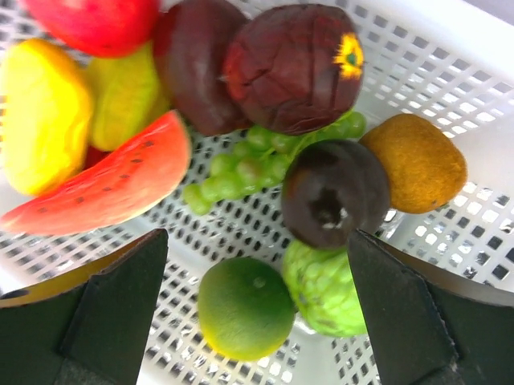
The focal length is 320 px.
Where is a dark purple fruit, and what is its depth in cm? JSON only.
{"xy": [336, 182], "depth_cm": 16.3}
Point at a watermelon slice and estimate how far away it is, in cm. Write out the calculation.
Pixel: (136, 176)
Endpoints: (38, 235), (189, 141)
Size in pixels = √((189 - 38)² + (235 - 141)²) = 178 px
Real size ≈ 13.7 cm
Distance from the camera = focal length · real size / size in pixels = 320 · 13.7 / 178 = 24.6 cm
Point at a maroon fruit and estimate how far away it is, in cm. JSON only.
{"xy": [295, 60], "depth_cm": 13.4}
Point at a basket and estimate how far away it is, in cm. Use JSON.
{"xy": [438, 66], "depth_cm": 14.9}
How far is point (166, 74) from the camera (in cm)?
19.3
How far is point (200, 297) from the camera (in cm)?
22.5
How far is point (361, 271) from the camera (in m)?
0.131
